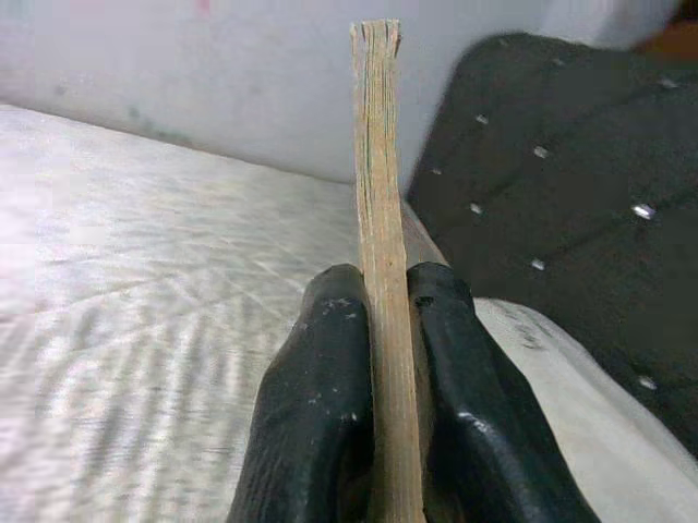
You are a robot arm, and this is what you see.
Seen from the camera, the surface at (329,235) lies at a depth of 1041 millimetres.
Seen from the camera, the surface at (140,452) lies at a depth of 480 millimetres.
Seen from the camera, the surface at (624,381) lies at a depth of 612 millimetres.
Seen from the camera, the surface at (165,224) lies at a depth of 877 millimetres.
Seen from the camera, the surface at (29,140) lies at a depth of 1013 millimetres.
